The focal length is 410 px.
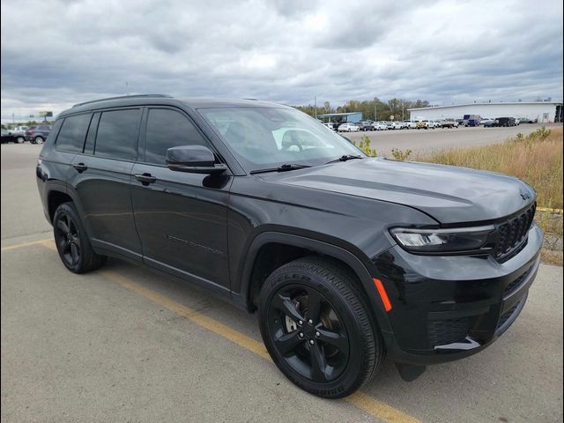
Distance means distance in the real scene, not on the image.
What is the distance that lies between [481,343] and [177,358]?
2.02 meters

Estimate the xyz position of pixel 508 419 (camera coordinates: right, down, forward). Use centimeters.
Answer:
(125, 115, 228)

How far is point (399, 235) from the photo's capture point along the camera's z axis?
2.05 meters

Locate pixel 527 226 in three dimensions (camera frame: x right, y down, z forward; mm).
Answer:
(1529, 91, 2568)

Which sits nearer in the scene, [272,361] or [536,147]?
[272,361]

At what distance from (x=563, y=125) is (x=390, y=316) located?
15.8ft

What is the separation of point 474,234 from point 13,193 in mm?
5060

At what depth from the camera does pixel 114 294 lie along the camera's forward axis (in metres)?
4.12

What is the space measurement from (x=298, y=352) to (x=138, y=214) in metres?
1.84

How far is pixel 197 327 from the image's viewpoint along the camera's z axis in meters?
3.42

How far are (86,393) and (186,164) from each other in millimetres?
1593

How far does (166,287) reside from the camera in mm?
4254

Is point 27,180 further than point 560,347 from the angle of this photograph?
Yes

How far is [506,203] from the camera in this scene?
2289mm

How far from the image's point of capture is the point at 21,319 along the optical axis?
3.63 m

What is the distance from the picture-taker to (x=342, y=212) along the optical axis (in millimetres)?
2219

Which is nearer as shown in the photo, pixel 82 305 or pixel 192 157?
pixel 192 157

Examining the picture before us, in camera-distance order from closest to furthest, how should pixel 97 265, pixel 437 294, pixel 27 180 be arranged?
pixel 437 294 → pixel 97 265 → pixel 27 180

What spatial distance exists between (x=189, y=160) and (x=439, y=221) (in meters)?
1.56

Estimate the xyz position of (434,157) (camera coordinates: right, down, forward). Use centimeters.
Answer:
(196, -70, 530)

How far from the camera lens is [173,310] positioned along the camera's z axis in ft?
12.3

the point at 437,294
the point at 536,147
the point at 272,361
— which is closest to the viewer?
the point at 437,294

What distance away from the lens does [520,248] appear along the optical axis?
2418 millimetres
